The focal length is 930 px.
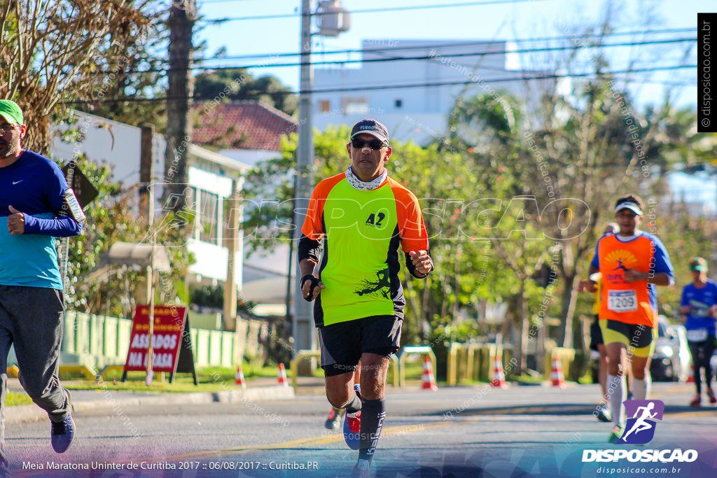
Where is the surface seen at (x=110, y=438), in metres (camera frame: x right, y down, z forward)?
(-1.86, 1.50, 6.95)

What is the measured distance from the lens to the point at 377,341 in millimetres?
5020

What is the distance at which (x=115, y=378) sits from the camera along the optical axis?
48.3 feet

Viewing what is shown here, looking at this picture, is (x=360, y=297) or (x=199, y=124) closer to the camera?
(x=360, y=297)

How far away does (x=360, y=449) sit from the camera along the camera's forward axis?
497 centimetres

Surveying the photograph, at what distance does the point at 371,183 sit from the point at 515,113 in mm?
30834

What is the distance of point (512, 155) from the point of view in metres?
26.5

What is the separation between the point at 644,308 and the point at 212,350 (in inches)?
726

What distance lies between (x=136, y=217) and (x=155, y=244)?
6422 millimetres

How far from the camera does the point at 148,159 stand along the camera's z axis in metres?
17.4

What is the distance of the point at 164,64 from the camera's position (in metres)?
19.1

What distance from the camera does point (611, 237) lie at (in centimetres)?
777

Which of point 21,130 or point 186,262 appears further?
point 186,262

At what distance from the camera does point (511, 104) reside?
123ft

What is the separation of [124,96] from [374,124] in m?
16.9

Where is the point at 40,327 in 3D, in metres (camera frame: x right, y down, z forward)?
(-1.68, 0.47, 4.89)

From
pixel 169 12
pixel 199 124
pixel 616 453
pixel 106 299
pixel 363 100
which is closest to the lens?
pixel 616 453

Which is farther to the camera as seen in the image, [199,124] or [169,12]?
[199,124]

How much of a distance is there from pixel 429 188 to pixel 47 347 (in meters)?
17.0

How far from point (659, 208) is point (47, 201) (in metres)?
39.6

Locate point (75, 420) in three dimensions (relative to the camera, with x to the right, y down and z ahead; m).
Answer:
(-2.66, 1.71, 8.71)

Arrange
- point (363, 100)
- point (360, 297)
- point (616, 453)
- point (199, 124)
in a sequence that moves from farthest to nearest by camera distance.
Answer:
point (363, 100) > point (199, 124) > point (616, 453) > point (360, 297)

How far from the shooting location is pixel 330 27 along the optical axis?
695 inches
